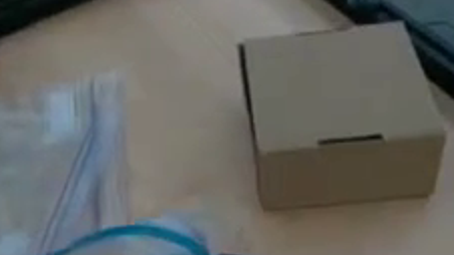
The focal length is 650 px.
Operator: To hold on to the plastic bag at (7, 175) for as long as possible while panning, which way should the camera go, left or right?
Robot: left
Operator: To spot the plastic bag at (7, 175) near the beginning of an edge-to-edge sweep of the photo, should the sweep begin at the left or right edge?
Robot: left
